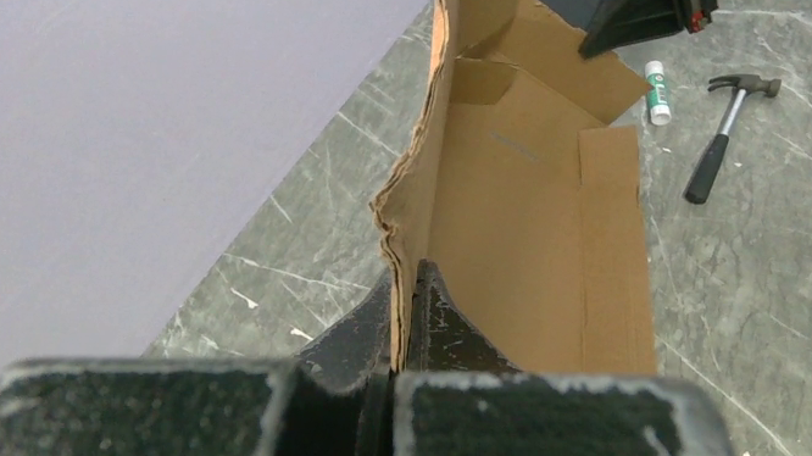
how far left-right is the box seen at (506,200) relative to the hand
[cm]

right 6.4 centimetres

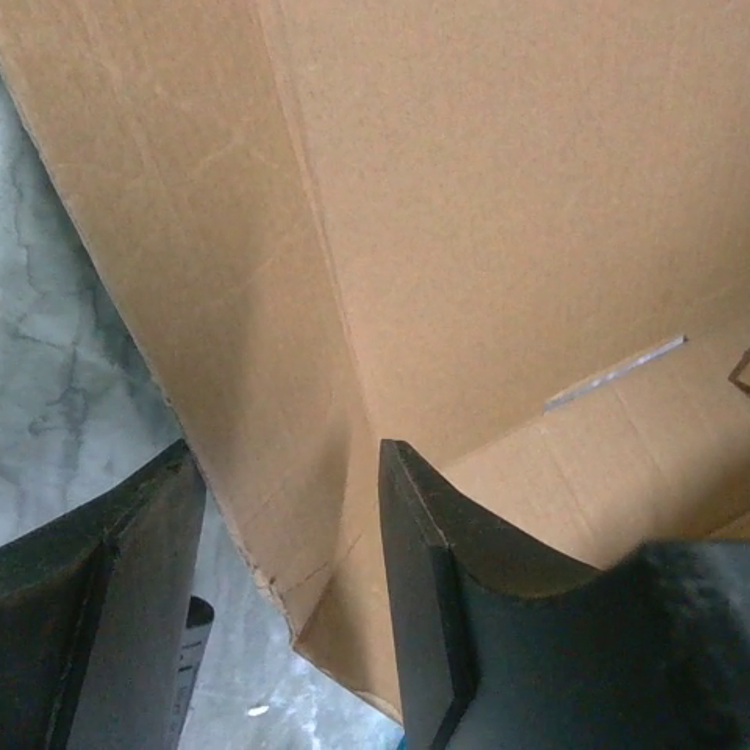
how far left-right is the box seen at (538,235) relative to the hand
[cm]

right 6.4 centimetres

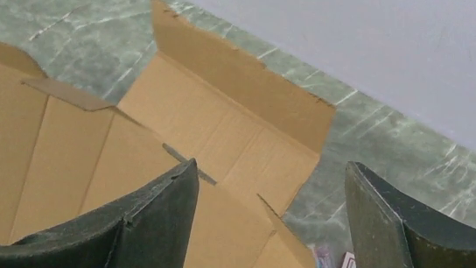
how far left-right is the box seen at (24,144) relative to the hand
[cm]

left 23.8 centimetres

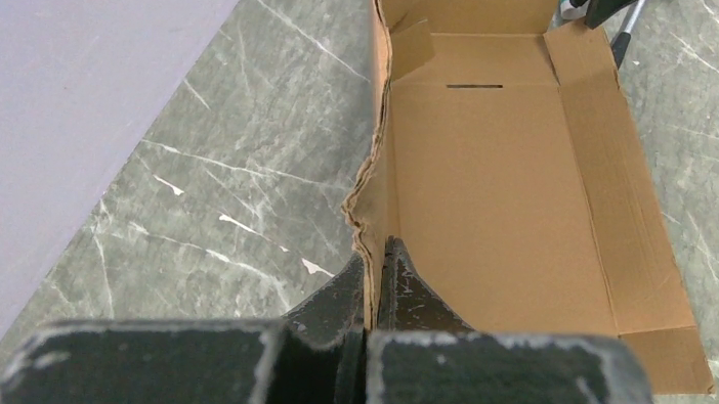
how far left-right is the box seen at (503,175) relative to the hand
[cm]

right 9.8 centimetres

